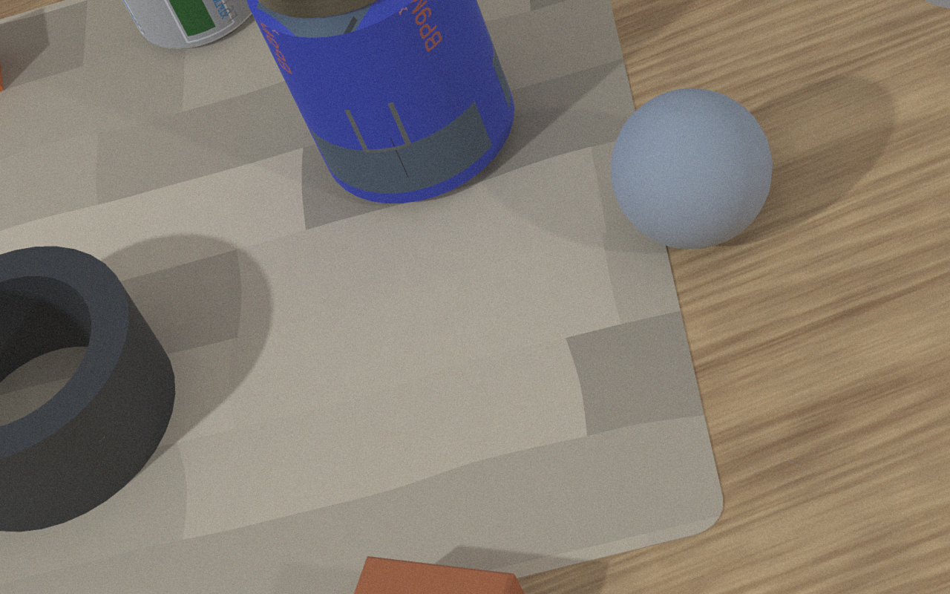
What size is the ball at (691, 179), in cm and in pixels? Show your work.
Physical size ≈ 6.1 cm
Endpoints: (691, 88), (691, 249)
Size in the image = 249 − 88 = 161 px
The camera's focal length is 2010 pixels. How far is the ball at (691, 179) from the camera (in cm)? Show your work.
Depth = focal length × physical size / size in the image = 2010 × 6.1 / 161 = 76.2 cm
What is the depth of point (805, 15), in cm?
85.7
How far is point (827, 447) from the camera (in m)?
0.720
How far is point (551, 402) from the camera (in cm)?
76.5
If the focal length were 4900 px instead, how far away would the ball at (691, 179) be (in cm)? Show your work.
Depth = focal length × physical size / size in the image = 4900 × 6.1 / 161 = 185.7 cm
